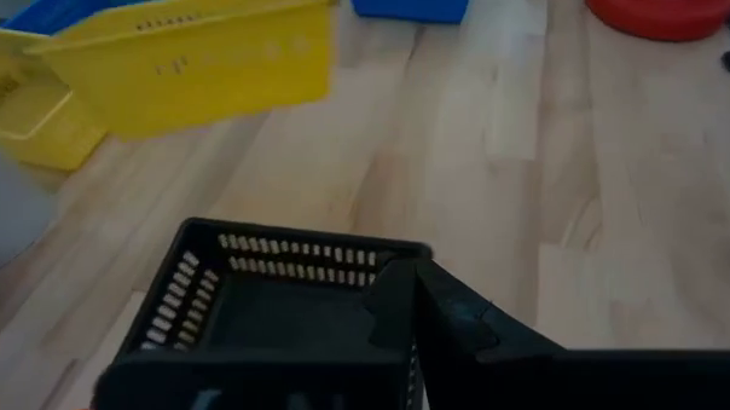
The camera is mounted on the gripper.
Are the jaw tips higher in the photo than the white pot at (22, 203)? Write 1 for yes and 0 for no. 0
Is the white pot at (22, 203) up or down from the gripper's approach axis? down
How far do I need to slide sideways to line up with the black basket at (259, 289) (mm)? left 96 mm
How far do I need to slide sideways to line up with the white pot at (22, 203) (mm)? left 276 mm
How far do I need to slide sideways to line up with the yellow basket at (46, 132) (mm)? left 273 mm
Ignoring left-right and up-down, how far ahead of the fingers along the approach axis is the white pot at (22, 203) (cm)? 17 cm
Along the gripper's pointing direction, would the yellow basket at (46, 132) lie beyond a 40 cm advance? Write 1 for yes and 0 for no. 0
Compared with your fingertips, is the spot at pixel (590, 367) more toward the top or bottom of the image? bottom
